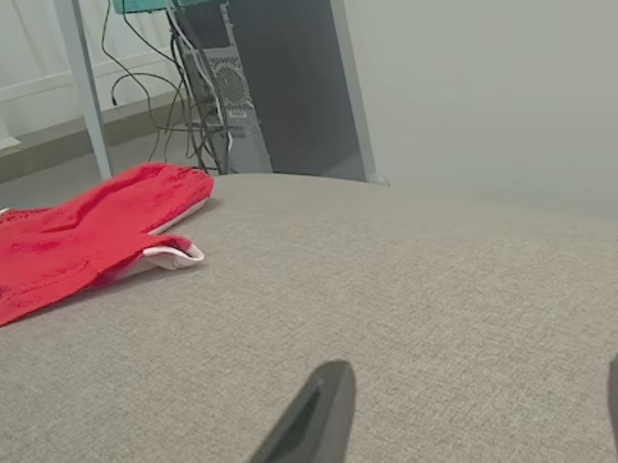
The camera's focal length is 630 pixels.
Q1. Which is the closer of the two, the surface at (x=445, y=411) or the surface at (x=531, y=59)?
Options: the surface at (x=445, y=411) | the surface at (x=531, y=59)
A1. the surface at (x=445, y=411)

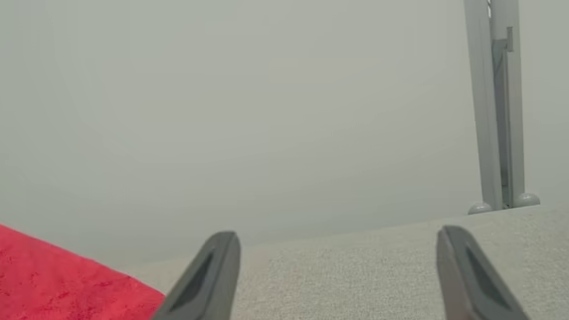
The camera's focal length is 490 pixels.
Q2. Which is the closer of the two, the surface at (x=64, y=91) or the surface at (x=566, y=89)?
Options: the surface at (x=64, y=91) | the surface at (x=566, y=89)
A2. the surface at (x=566, y=89)

